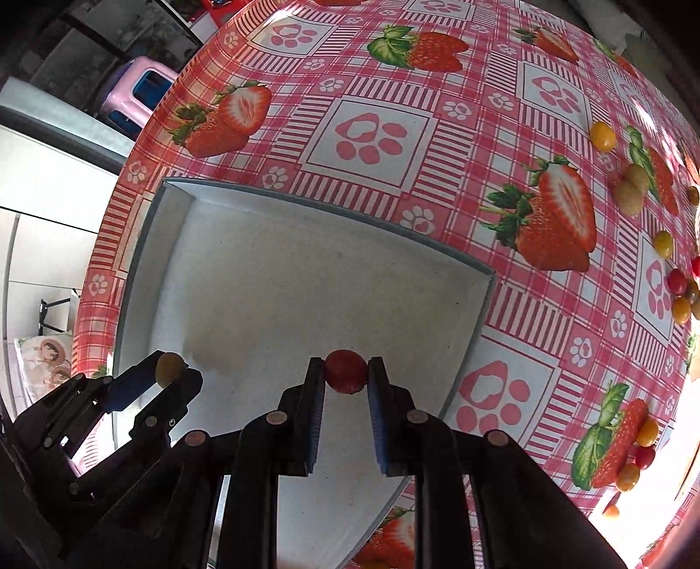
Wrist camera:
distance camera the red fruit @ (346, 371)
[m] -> 0.112
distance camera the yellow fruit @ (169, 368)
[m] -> 0.141
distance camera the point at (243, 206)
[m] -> 0.159
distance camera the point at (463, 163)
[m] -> 0.136
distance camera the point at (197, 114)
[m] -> 0.161
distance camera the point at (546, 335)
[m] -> 0.119
